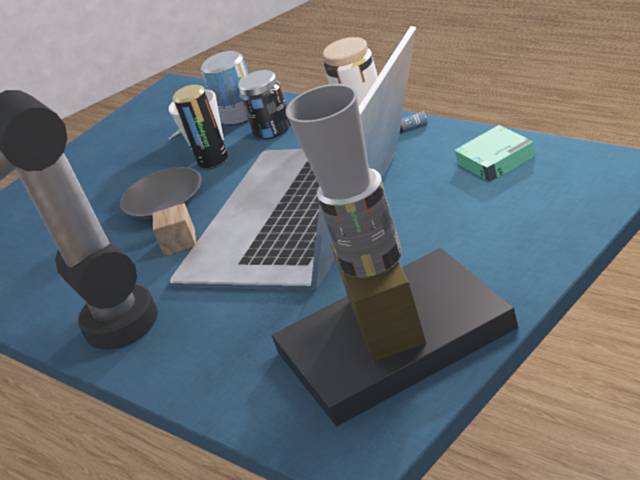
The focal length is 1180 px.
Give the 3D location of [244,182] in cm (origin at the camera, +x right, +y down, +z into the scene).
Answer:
(-11.8, -9.0, 185.0)

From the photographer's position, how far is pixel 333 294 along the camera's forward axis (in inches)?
61.46

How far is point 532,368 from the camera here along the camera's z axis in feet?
8.770

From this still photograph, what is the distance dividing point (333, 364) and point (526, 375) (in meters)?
1.356

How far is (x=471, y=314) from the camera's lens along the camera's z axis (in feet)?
4.583

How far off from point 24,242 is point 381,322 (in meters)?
0.792

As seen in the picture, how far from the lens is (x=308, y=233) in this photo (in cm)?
167.6

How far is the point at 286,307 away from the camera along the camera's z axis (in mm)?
1566

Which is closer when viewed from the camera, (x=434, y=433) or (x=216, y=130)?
(x=434, y=433)

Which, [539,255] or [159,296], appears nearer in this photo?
[539,255]

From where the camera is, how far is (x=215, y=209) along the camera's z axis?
183.0cm

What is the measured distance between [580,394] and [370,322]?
134.4 cm

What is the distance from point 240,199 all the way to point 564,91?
2.093 meters

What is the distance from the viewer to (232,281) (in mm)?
1630

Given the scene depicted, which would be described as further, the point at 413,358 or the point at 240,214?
the point at 240,214

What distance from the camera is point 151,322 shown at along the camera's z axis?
5.270 feet

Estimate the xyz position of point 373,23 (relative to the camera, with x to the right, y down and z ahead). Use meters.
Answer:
(0.204, -0.824, 4.487)

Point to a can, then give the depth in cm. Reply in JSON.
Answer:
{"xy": [362, 230], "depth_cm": 131.3}
